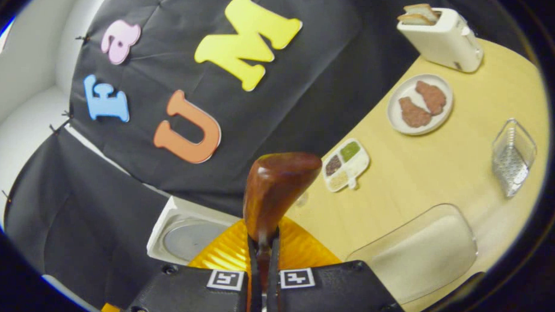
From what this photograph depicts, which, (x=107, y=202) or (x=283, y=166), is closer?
(x=283, y=166)

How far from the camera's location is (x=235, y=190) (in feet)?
2.889

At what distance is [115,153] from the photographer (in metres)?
0.696

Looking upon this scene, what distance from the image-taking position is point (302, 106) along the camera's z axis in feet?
2.327

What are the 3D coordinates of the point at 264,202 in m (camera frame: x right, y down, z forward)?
(-0.006, 0.025, 0.091)

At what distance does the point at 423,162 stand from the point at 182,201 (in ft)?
1.706

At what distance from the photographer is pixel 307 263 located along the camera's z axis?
0.285ft

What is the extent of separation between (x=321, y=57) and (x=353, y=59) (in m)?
0.124

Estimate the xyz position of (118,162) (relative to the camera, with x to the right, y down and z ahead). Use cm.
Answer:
(-76.3, 5.4, 71.0)

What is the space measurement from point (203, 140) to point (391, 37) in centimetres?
92.7

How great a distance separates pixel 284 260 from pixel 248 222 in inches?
1.35

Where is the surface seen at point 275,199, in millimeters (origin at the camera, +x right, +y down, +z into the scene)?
(-1, 23, 90)

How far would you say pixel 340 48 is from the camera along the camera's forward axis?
1.862 ft

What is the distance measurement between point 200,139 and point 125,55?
59.5cm

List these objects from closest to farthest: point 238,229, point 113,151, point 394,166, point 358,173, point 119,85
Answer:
1. point 238,229
2. point 394,166
3. point 358,173
4. point 119,85
5. point 113,151

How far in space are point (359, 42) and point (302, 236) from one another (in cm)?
73.1

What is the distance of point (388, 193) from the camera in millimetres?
407

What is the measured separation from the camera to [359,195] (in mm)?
489

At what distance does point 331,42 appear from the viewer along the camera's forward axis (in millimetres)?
559

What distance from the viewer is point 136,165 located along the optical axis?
2.456ft

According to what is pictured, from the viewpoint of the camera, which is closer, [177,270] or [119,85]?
[177,270]

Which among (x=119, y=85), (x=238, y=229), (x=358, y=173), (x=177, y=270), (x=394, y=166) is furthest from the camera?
(x=119, y=85)

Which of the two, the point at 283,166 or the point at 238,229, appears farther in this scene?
the point at 238,229
